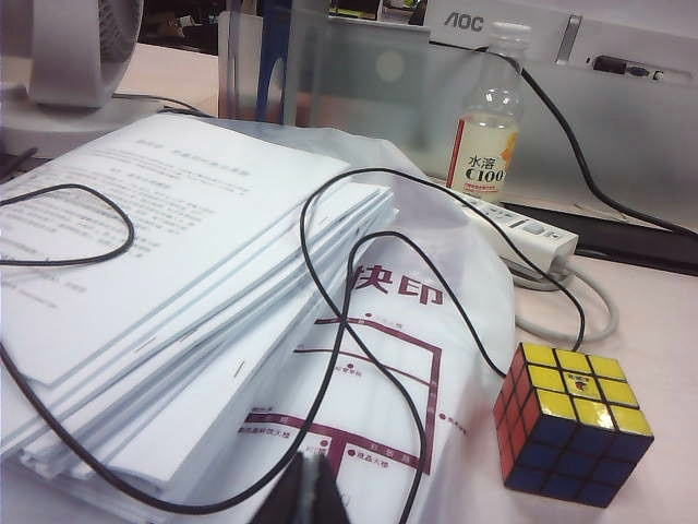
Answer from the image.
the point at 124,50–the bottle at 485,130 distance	41 cm
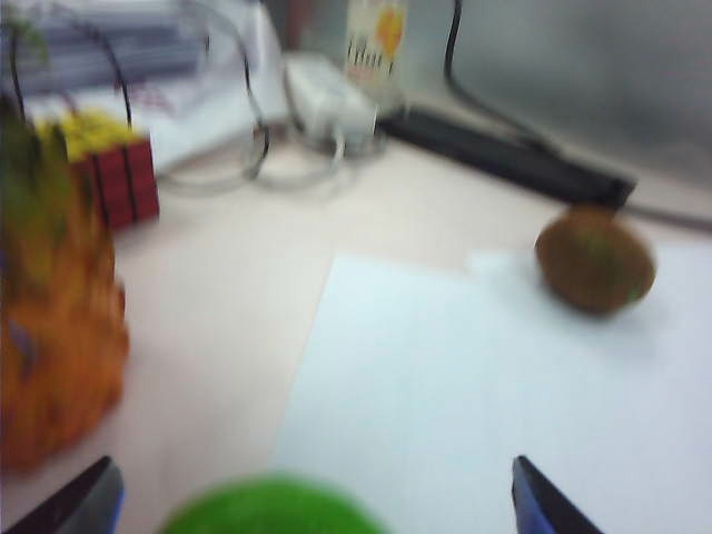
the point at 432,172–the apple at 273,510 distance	38 cm
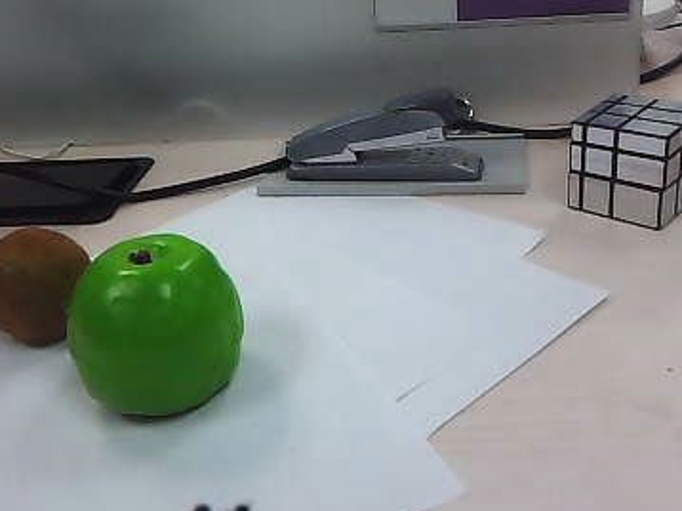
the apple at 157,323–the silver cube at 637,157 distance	29 cm
